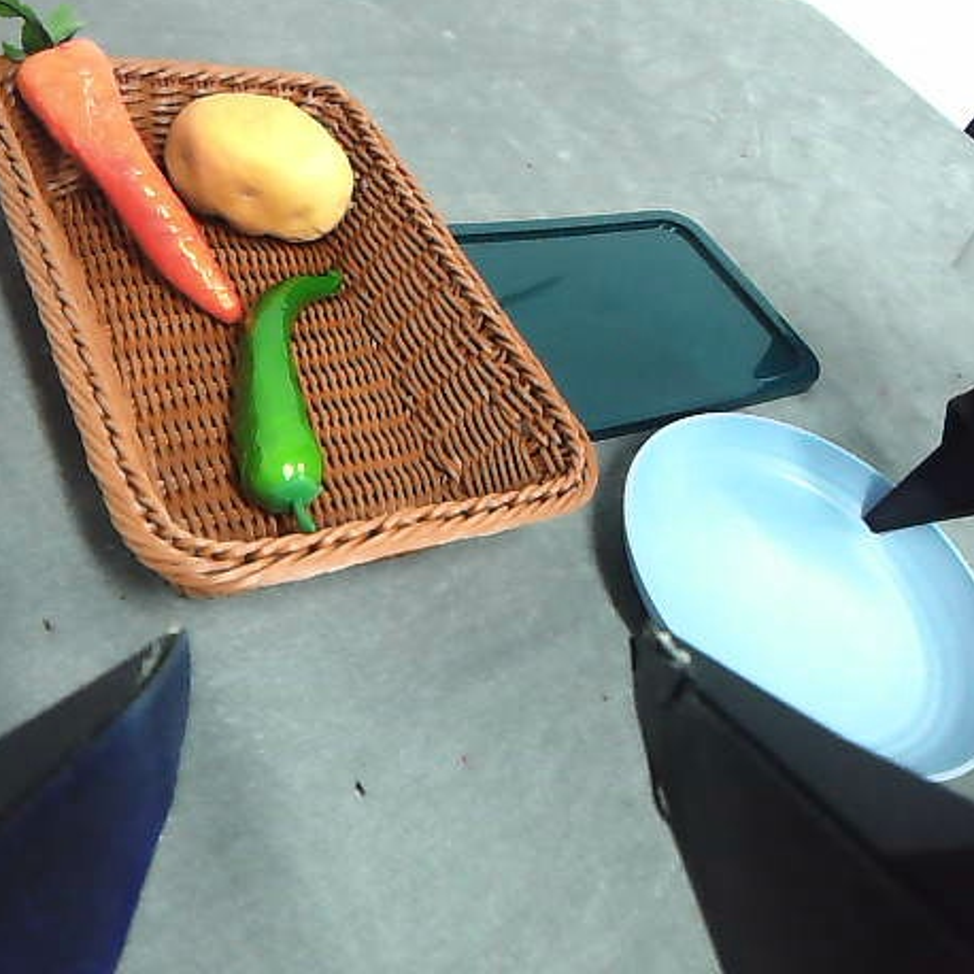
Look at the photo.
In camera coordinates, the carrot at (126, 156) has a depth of 16.4 inches.
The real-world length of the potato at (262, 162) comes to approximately 3.6 inches.
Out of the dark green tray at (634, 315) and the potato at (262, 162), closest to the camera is the potato.
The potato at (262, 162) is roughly 2.5 inches across.
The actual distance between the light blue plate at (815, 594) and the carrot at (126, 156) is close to 14.9 inches.
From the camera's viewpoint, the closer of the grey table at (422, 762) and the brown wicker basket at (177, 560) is the brown wicker basket.
